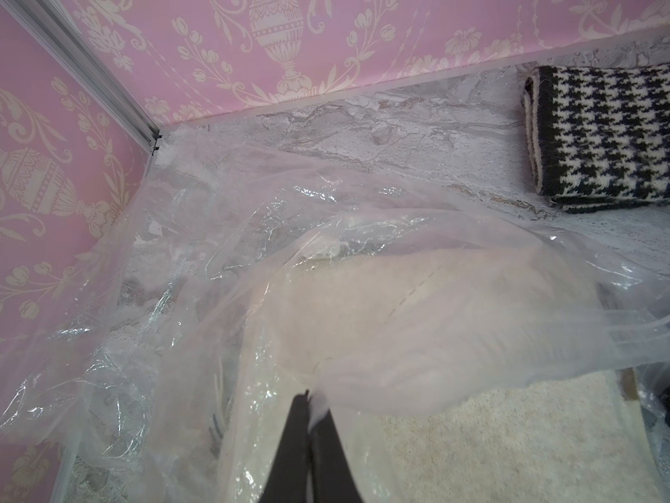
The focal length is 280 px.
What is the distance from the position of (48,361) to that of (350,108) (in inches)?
21.83

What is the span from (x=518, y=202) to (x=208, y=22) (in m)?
0.494

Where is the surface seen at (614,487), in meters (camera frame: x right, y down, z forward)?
(0.168, 0.133, 0.189)

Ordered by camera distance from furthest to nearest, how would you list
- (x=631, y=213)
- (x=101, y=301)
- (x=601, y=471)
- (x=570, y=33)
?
(x=570, y=33) → (x=101, y=301) → (x=631, y=213) → (x=601, y=471)

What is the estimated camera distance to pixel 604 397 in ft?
0.709

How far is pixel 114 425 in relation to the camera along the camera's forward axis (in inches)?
12.87

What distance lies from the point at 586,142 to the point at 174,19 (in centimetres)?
56.3

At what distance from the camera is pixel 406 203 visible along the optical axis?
391 millimetres

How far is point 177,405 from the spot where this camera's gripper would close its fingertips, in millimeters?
320

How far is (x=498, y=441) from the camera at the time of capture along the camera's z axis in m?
0.208

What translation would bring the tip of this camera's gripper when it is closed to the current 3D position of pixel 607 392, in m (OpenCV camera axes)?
(0.199, 0.044, 0.123)

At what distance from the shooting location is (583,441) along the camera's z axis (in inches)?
7.98

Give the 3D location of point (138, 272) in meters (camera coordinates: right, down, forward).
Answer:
(-0.302, 0.030, 0.408)

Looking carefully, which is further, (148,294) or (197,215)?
(197,215)

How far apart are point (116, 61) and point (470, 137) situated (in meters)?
0.580

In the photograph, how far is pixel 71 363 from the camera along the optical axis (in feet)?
1.145

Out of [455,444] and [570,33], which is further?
[570,33]

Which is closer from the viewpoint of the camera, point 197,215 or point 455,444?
point 455,444

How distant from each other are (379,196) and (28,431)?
0.519 m

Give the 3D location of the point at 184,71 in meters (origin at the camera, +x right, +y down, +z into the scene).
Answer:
(-0.262, -0.294, 0.463)

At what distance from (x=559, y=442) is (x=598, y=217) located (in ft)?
0.856

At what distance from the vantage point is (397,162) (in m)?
0.419

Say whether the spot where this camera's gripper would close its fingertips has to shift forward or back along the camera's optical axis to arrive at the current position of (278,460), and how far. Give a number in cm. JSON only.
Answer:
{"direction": "back", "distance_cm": 2.9}

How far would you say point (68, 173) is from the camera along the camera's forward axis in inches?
15.68

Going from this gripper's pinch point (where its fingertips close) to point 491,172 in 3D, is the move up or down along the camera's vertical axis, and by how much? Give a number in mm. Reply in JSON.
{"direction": "up", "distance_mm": 147}

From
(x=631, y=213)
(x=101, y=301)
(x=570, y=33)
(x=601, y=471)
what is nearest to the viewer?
(x=601, y=471)

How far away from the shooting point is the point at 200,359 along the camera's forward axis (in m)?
0.345
